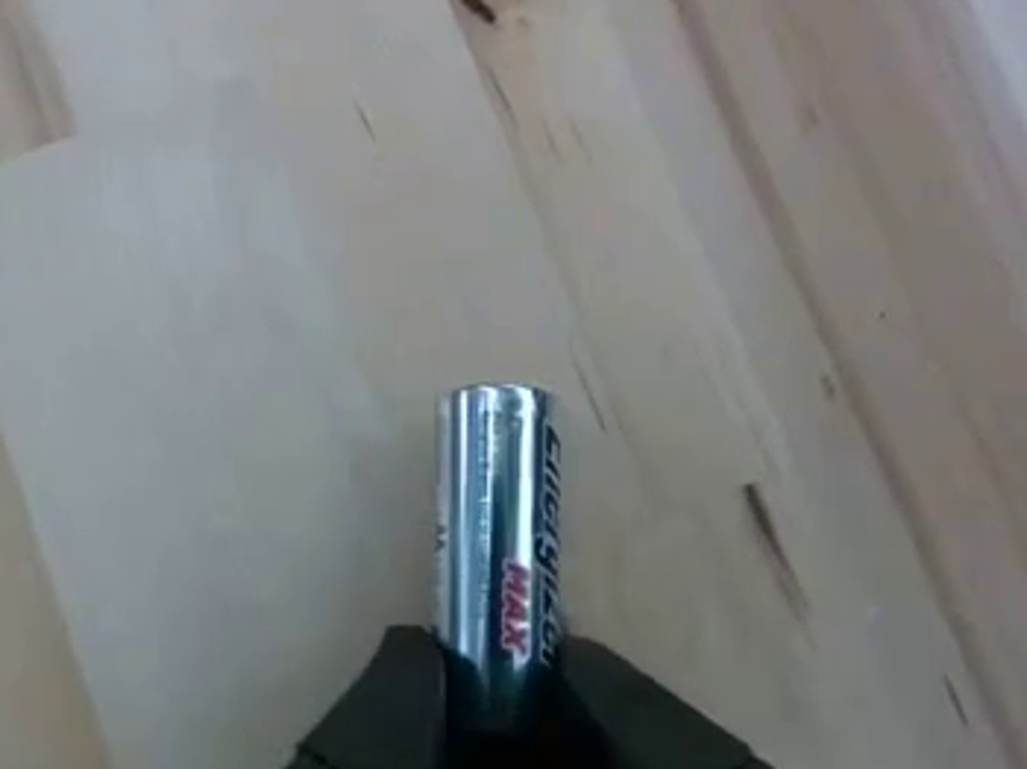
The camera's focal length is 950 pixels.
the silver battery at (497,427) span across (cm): 1.2
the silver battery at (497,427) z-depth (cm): 9.2
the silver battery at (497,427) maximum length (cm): 3.3
